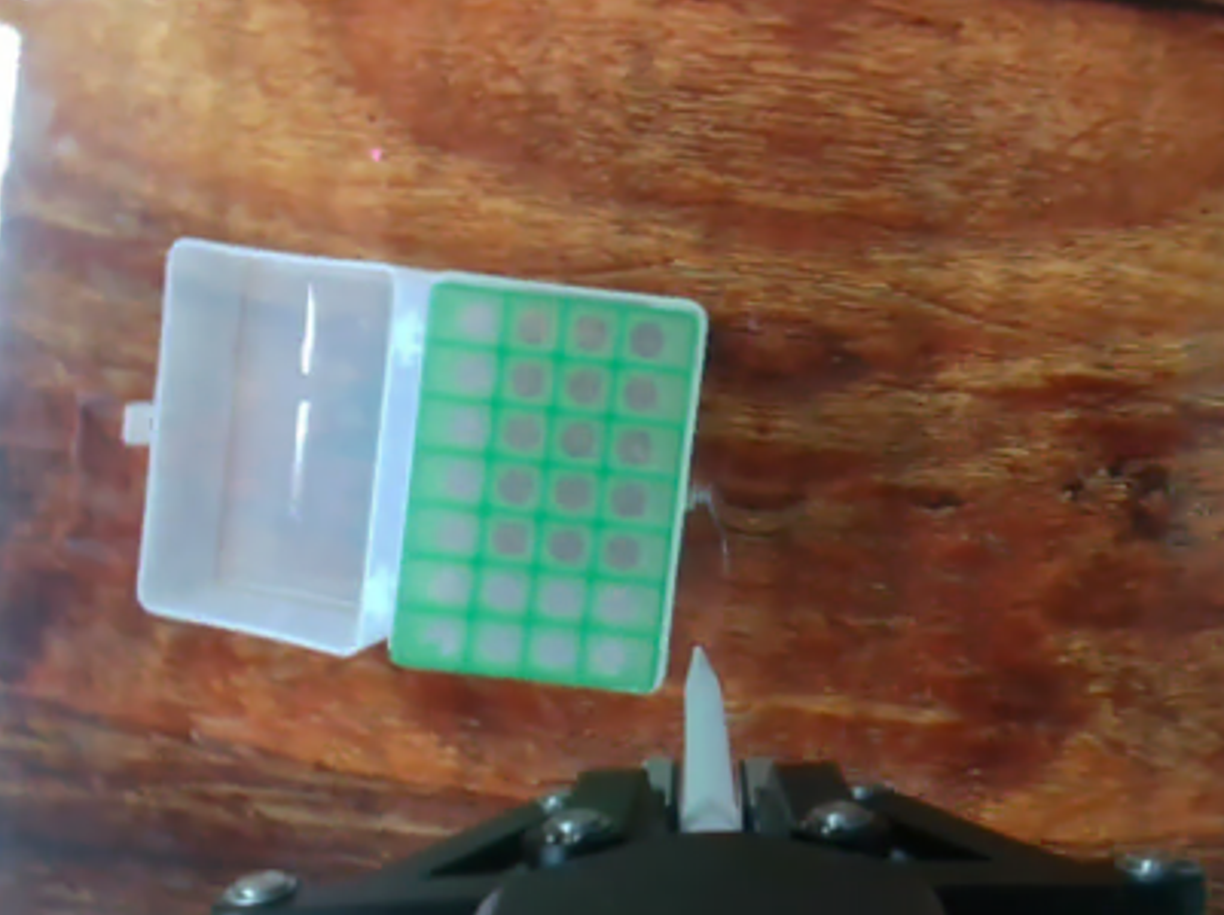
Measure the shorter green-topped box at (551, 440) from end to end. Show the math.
Real size ≈ 12.2 cm
Edges: (524, 679), (569, 289)
Size in pixels = √((569 − 524)² + (679 − 289)²) = 393 px
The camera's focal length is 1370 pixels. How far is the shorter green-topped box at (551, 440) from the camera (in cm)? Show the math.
Depth = focal length × real size / size in pixels = 1370 × 12.2 / 393 = 42.5 cm
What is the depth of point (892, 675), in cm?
57.2
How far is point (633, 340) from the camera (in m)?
0.423
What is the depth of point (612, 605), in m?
0.429
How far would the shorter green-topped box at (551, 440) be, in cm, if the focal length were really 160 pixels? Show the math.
Depth = focal length × real size / size in pixels = 160 × 12.2 / 393 = 5.0 cm
